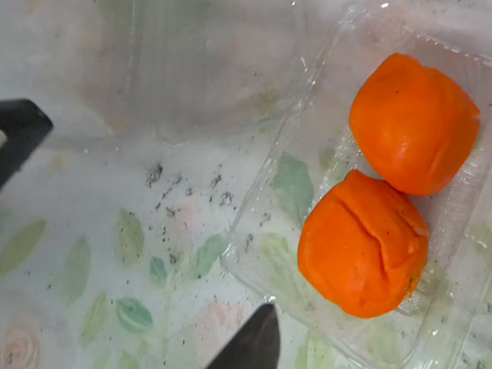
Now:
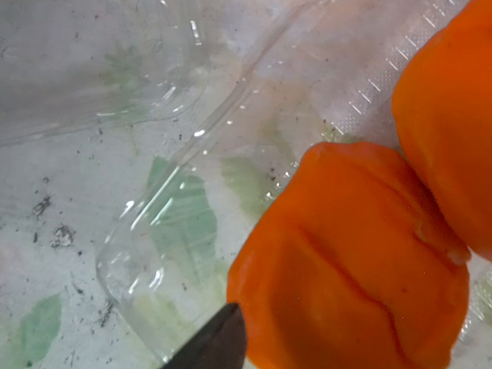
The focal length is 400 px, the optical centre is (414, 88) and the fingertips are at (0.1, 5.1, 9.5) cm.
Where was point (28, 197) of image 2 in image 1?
[209, 176]
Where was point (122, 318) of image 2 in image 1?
[255, 247]
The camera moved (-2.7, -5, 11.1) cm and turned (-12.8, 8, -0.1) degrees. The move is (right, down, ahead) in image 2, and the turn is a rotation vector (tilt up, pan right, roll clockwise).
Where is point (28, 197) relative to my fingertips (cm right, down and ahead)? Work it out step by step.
Same point in image 1: (209, 176)
Lens distortion: small
Corrected for the turn = (209, 176) rotated by (12.8, -8, 0.1) degrees = (139, 88)
Parallax in x = 139 - 28 = 111 px
Pixels from centre = 139 - 414 = -275 px
Depth = (focal length * move right - pixels from centre * move ahead) / parallax = (400 * (-2.7) - (-275) * 11.1) / 111 = (-1080 - (-3052.5)) / 111 = 1972.5 / 111 = 17.8 cm
Right of the camera ≈ -17.2 cm
Down from the camera ≈ 4.5 cm
From the fingertips = (right, down, depth) - fingertips = (-17.2, 4.5, 17.8) - (0.1, 5.1, 9.5) = (-17.3, -0.6, 8.3) cm
Is that point where the fingertips would close? no
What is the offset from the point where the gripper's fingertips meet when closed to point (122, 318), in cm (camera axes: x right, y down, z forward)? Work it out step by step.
Same point in image 1: (255, 247)
Lens distortion: small
Corrected for the turn = (255, 247) rotated by (12.8, -8, 0.1) degrees = (198, 157)
Parallax in y = 157 - 318 = -161 px
Pixels from centre = 157 - 88 = 69 px
Depth = (focal length * move down - pixels from centre * move ahead) / parallax = (400 * (-5) - 69 * 11.1) / (-161) = (-2000 - 765.9) / (-161) = -2765.9 / (-161) = 17.2 cm
Right of the camera ≈ -12.5 cm
Down from the camera ≈ 9.2 cm
From the fingertips = (right, down, depth) - fingertips = (-12.5, 9.2, 17.2) - (0.1, 5.1, 9.5) = (-12.6, 4.1, 7.7) cm
Is that point where the fingertips would close? no
